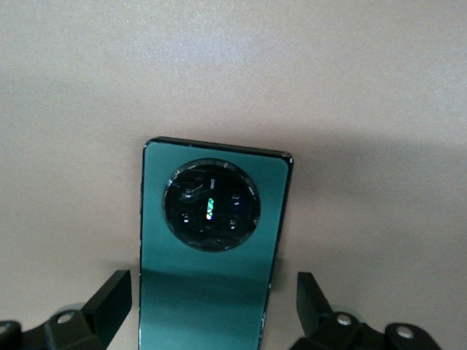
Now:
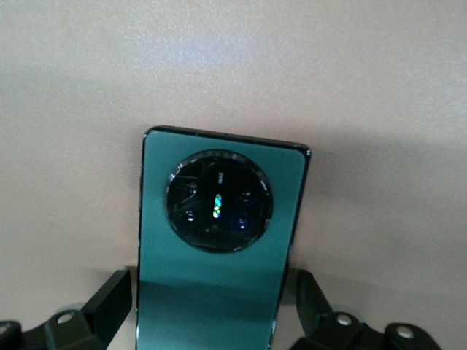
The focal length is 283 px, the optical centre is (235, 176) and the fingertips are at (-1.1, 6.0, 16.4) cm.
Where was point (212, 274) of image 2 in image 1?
[206, 269]
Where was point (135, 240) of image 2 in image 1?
[137, 240]
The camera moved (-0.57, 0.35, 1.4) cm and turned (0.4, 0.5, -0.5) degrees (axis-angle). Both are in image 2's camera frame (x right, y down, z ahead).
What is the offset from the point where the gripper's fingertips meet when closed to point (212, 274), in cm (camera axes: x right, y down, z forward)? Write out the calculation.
Match in image 1: (206, 269)
Lens distortion: small
With the camera's turn undone = (206, 269) rotated by (-0.4, -0.5, 0.5) degrees = (203, 271)
Parallax in x = 203 − 212 = -9 px, too small to triangulate
Depth by eye ≈ 13.2 cm
Right of the camera = (x − centre x) × depth ÷ focal length = (212 − 235) × 13.2 ÷ 283 = -1.1 cm
Down from the camera = (y − centre y) × depth ÷ focal length = (274 − 176) × 13.2 ÷ 283 = 4.6 cm
Offset = (right, down, depth) − fingertips = (-1.1, 4.6, 13.2) − (-1.1, 6.0, 16.4) = (0.0, -1.4, -3.2) cm
Between the fingers? maybe
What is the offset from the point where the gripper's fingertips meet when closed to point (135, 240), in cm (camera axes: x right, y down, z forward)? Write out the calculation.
Match in image 1: (137, 240)
Lens distortion: small
With the camera's turn undone = (137, 240) rotated by (-0.4, -0.5, 0.5) degrees = (133, 241)
Parallax in x = 133 − 135 = -2 px, too small to triangulate
Depth by eye ≈ 14.4 cm
Right of the camera = (x − centre x) × depth ÷ focal length = (135 − 235) × 14.4 ÷ 283 = -5.1 cm
Down from the camera = (y − centre y) × depth ÷ focal length = (240 − 176) × 14.4 ÷ 283 = 3.3 cm
Offset = (right, down, depth) − fingertips = (-5.1, 3.3, 14.4) − (-1.1, 6.0, 16.4) = (-4.0, -2.7, -2.0) cm
Between the fingers? no
